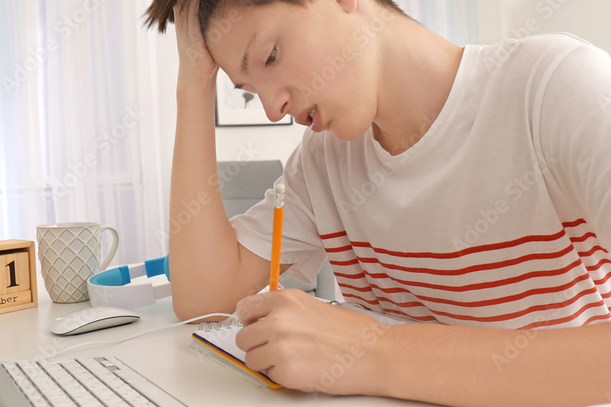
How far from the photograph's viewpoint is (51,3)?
2896 millimetres

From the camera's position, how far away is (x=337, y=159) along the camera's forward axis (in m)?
1.05

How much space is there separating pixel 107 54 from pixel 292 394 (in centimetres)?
283

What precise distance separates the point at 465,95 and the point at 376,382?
46cm

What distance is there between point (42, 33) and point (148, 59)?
549mm

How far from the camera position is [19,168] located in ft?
9.26

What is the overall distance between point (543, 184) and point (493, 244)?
0.40 feet

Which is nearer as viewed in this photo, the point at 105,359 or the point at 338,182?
the point at 105,359

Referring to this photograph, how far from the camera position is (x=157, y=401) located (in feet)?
1.85

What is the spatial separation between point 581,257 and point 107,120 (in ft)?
8.81

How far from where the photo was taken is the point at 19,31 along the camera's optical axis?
9.18 ft

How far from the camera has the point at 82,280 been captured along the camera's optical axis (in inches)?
45.5

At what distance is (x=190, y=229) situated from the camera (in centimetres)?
102

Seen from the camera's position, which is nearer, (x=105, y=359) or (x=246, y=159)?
(x=105, y=359)

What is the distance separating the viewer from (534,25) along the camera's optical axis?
4416 mm

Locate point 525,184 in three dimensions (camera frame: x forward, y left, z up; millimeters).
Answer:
(820, -301, 26)

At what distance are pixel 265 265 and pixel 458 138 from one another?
1.41ft

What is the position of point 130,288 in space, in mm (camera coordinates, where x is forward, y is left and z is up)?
(1081, 322, -156)

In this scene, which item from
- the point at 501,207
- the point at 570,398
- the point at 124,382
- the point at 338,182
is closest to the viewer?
the point at 570,398

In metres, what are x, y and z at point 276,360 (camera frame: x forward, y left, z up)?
(0.59, 0.03, -0.16)

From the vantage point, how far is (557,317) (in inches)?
35.1

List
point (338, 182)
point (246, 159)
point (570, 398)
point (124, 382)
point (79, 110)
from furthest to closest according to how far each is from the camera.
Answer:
1. point (246, 159)
2. point (79, 110)
3. point (338, 182)
4. point (124, 382)
5. point (570, 398)

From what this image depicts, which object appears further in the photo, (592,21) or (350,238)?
(592,21)
